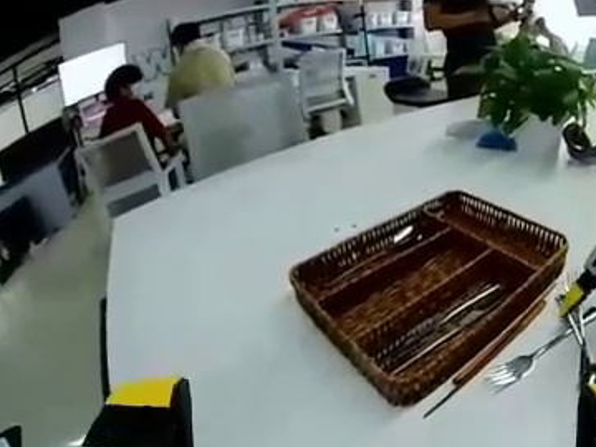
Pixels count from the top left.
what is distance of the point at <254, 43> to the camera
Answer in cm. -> 479.0 cm.
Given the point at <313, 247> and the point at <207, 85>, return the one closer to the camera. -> The point at <313, 247>.
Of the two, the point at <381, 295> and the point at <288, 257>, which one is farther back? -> The point at <288, 257>.
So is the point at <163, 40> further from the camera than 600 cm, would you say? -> No.
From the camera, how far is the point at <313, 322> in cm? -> 46.5 cm.
